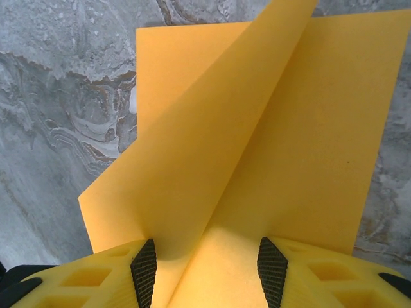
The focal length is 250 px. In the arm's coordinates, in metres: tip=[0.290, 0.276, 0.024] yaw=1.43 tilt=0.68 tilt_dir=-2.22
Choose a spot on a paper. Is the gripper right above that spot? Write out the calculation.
Paper: pixel (308, 142)
Spot straight below the gripper: (220, 240)
Error right in the image ≈ 0.032 m
Error up in the image ≈ 0.041 m
Image right, in the arm's axes = (cos(yaw), sin(yaw)) = (cos(1.43), sin(1.43)) = (0.140, 0.990)
Image up, in the arm's axes = (-sin(yaw), cos(yaw)) = (-0.990, 0.140)
Move = error right × image right + error up × image up = 0.032 × (0.140, 0.990) + 0.041 × (-0.990, 0.140) = (-0.036, 0.037) m
Target = tip + move = (0.290, 0.276) + (-0.036, 0.037) = (0.254, 0.313) m
Distance to move = √((-0.036)² + 0.037²) = 0.052 m
Lined up (within 0.02 m)? 0.052 ≥ 0.02, so no
